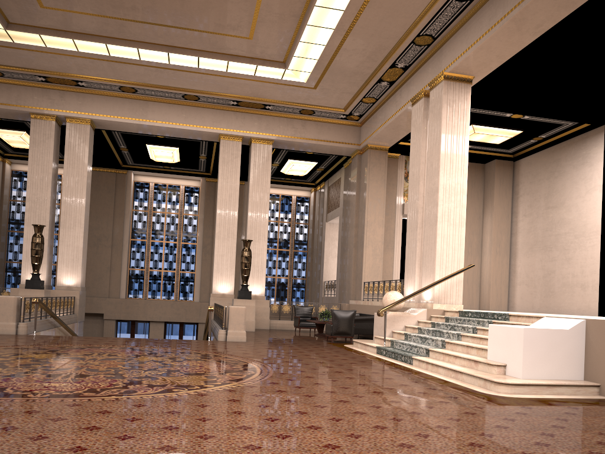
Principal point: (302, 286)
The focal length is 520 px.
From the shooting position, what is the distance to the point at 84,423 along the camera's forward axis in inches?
158

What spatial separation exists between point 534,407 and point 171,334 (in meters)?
19.8

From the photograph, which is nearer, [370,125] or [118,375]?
[118,375]

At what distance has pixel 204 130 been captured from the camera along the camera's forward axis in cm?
1692

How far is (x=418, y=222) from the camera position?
42.1ft

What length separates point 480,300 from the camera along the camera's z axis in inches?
749

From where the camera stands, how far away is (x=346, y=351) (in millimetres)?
10886

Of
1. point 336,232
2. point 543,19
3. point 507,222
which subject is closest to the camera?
point 543,19

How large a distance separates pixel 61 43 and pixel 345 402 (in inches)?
504

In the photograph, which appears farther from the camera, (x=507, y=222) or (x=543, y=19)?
(x=507, y=222)

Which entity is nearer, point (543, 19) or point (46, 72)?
point (543, 19)

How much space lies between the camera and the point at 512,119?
49.2 ft

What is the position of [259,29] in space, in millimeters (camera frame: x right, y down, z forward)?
(-1038, -6154, 12445)

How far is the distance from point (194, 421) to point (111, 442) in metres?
0.81

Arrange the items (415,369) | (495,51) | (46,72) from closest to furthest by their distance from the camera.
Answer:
(415,369) < (495,51) < (46,72)

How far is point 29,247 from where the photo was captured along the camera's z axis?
16.0m

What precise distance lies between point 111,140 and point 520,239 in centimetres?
1509

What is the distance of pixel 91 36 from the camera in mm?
13169

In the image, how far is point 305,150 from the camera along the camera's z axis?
18.6 metres

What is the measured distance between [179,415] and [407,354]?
5.68m

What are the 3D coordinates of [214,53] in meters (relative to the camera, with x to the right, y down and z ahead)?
(-2.32, -6.18, 13.79)

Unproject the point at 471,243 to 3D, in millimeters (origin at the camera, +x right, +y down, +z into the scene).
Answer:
(6190, -1591, 19034)

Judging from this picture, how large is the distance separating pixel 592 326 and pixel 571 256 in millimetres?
9893
